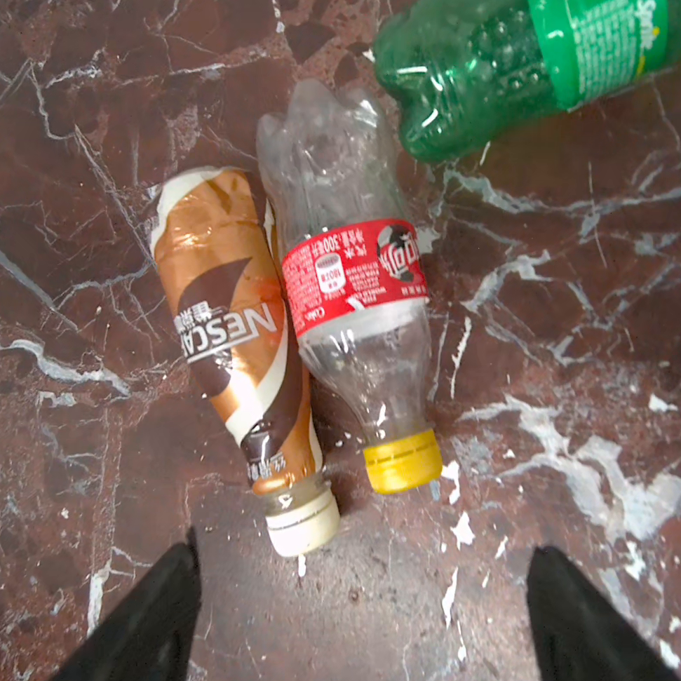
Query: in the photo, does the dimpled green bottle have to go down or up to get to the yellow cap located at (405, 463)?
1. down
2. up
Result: 1. down
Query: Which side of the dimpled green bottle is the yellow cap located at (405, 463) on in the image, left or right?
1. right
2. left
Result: 2. left
